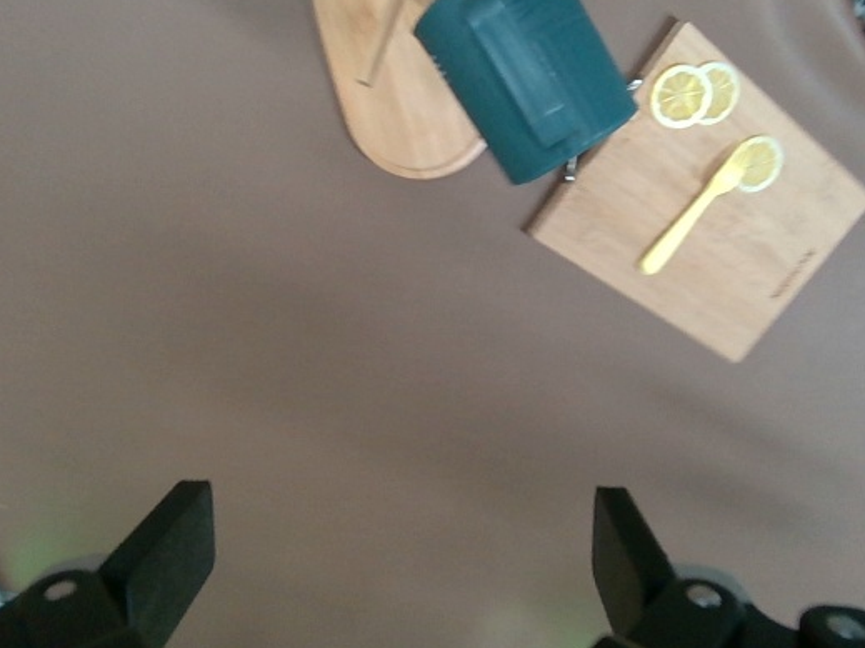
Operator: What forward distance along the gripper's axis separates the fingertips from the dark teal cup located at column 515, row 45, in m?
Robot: 0.123
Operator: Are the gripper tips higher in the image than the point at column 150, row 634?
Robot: yes
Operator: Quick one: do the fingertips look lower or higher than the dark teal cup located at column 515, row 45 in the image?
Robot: lower
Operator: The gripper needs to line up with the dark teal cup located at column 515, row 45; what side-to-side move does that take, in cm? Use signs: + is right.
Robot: +4.0
